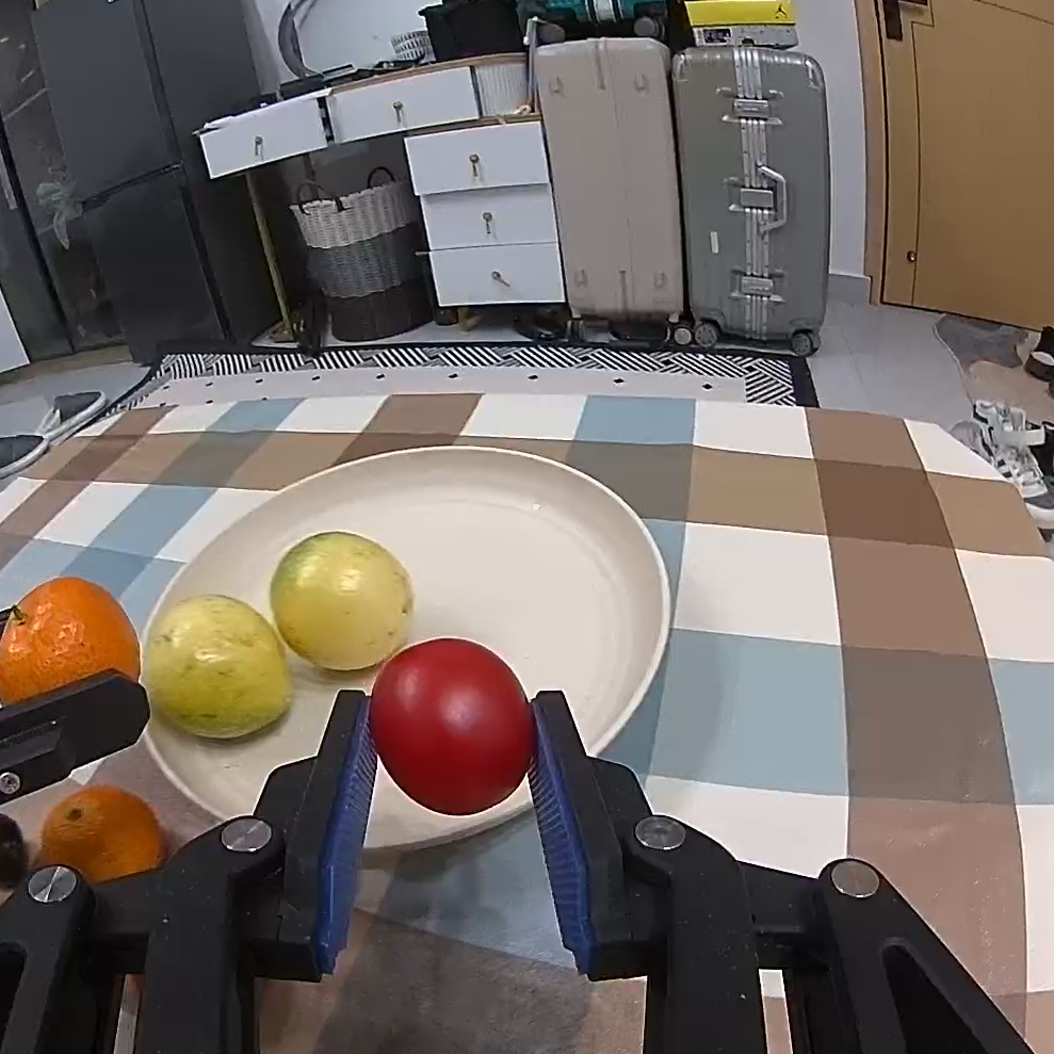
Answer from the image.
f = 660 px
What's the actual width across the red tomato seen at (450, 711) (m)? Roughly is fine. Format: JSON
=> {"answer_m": 0.03}
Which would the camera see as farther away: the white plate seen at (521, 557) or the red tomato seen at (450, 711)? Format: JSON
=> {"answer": "white plate"}
